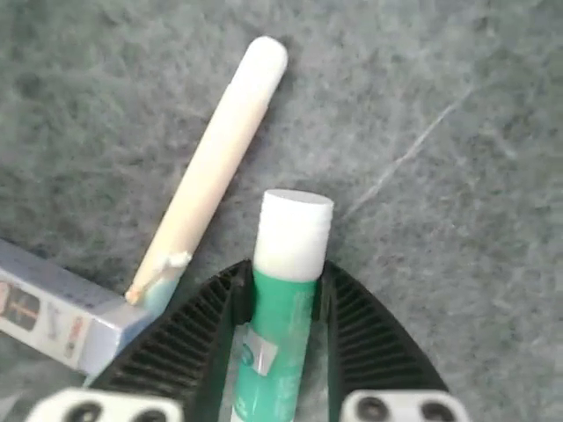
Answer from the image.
gripper aperture needed for the cream pen? Report lengths in centimetres.
1.3 cm
What length does the cream pen have? Report lengths in centimetres.
8.5 cm
